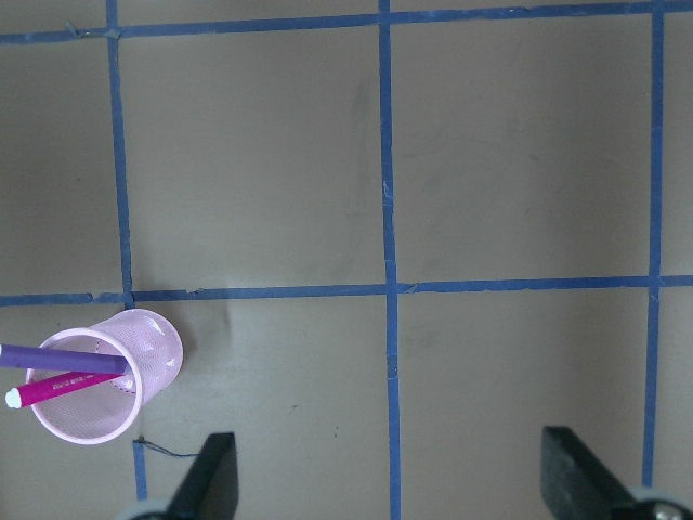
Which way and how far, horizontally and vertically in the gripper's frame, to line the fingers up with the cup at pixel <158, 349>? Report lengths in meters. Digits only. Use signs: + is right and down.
[-0.176, 0.049]
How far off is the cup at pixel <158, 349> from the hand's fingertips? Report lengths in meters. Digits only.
0.324
